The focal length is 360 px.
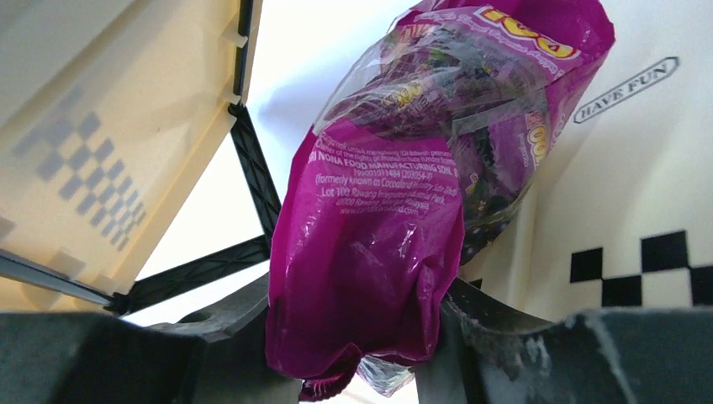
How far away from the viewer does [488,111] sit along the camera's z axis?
3.93 inches

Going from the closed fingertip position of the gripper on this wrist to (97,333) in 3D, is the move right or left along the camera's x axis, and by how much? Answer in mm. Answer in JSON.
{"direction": "left", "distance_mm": 23}

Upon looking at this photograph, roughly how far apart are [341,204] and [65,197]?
0.527 ft

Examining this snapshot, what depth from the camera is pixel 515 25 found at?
0.108 m

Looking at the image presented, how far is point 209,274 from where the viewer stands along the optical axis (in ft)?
1.136

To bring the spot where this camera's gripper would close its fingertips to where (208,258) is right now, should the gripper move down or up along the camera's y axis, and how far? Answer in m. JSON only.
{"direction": "down", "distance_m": 0.033}

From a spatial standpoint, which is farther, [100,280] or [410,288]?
[100,280]

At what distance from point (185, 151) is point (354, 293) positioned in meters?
0.287

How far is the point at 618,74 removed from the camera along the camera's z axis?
15.0cm

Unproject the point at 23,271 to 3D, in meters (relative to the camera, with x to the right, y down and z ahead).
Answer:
(-0.148, 0.029, 0.159)

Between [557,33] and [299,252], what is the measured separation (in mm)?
107

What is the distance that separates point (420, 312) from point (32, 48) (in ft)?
0.452

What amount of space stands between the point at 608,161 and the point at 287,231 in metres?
0.124

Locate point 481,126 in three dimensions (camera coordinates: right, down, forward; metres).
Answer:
(0.034, -0.022, 0.101)

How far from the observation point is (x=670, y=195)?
109 millimetres

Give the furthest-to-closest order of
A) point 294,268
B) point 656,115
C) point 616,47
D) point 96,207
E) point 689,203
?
1. point 96,207
2. point 616,47
3. point 656,115
4. point 689,203
5. point 294,268

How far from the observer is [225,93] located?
350 millimetres

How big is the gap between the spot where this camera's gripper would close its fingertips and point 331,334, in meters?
0.065

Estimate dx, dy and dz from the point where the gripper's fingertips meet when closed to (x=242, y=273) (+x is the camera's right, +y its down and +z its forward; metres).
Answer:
(-0.125, 0.054, 0.240)

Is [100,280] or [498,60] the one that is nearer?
[498,60]

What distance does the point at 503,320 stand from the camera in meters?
0.070

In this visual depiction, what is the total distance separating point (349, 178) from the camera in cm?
8.1

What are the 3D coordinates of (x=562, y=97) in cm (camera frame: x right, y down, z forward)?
(6.0, -3.2, 10.7)

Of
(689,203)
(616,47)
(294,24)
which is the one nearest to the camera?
(689,203)

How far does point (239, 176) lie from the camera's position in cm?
40.6

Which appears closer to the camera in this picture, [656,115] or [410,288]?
[410,288]

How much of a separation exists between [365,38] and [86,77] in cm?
31.7
